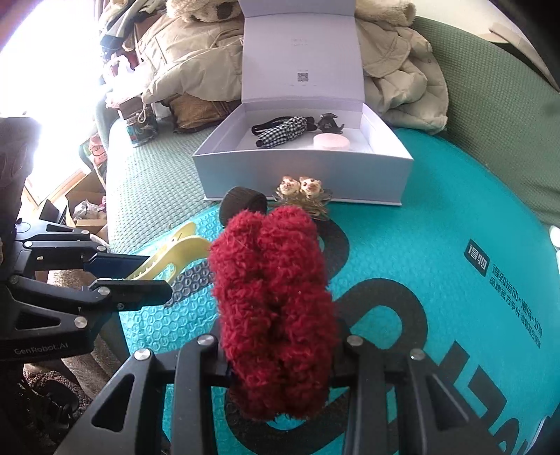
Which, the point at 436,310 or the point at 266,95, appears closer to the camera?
the point at 436,310

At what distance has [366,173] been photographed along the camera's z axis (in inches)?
7.46

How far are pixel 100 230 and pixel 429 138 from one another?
0.945m

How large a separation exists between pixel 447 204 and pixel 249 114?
1.183ft

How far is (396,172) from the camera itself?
182mm

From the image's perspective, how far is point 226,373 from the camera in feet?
0.216

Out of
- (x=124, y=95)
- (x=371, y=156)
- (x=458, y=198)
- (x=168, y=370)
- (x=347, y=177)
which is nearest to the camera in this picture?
(x=168, y=370)

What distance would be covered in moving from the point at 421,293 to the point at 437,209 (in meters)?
0.125

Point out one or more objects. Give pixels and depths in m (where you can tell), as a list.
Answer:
- pink round case (331, 141): 0.264 m
- open white box (304, 172): 0.198 m
- fluffy red scrunchie (273, 308): 0.071 m
- checked bow band (283, 131)

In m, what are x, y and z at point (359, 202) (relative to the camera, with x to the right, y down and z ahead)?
(0.087, -0.042, 0.217)

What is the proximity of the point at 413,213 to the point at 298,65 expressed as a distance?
0.323 m

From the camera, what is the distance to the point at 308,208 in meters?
0.186

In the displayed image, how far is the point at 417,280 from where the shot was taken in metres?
0.160

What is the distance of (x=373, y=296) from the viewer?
0.157 meters

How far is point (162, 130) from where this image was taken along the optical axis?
1.450 ft

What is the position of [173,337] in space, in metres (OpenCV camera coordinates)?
(-0.082, 0.075, 0.141)

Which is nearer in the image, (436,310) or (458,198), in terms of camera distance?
(436,310)

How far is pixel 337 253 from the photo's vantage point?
185mm
